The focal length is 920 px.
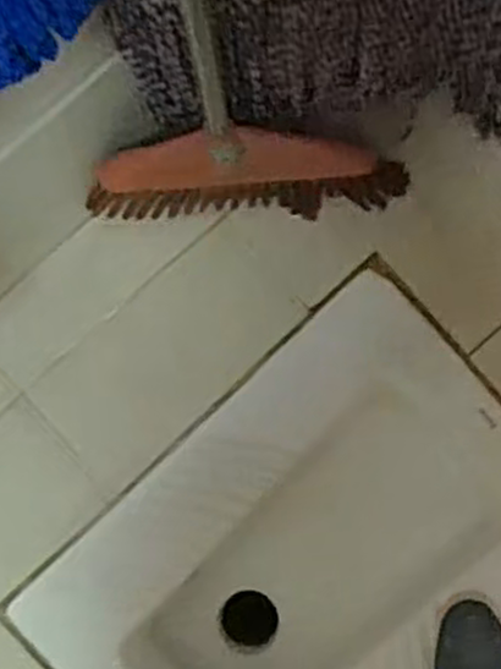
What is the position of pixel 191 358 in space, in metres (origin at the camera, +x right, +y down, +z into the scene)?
(-0.066, 0.030, 1.082)

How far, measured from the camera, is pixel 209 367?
108.7 cm

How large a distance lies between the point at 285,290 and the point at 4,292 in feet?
0.986

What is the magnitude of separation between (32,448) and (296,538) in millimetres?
335

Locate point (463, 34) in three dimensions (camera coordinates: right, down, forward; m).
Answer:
(0.172, -0.239, 0.748)

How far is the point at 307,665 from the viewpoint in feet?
3.881

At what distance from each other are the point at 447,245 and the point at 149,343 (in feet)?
1.174

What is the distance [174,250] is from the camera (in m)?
1.053

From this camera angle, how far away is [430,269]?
3.482 feet

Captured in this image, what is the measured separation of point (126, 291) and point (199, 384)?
0.135 metres

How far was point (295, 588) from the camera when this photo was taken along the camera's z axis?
117.7cm

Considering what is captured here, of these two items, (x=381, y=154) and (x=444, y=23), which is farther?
(x=381, y=154)

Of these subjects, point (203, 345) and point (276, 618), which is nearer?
point (203, 345)

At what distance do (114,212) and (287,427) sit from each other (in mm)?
297

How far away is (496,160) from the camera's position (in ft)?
3.345

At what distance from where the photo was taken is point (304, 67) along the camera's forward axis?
2.589 ft

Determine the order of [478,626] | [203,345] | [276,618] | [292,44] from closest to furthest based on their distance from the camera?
[292,44] < [478,626] < [203,345] < [276,618]

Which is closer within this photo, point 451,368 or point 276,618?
point 451,368

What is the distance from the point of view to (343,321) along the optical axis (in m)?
1.014

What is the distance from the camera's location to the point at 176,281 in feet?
3.480

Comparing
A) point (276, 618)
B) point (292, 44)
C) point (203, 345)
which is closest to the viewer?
point (292, 44)

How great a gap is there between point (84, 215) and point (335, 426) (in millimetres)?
351

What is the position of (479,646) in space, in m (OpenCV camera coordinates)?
(0.254, 0.348, 0.974)
